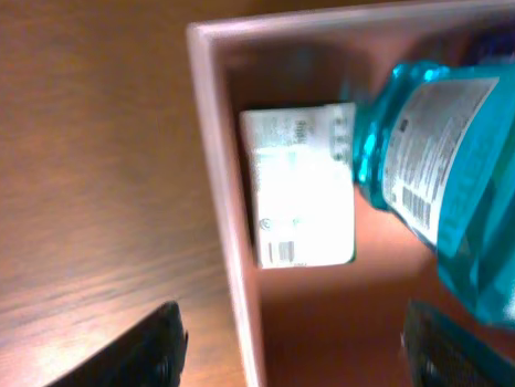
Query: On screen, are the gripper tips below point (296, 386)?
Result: no
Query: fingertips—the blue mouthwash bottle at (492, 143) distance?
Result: 0.072 meters
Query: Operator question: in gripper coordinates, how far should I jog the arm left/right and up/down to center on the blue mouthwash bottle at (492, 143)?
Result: 0.054 meters right, 0.042 meters up
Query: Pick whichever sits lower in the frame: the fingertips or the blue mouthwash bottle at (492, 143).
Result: the fingertips
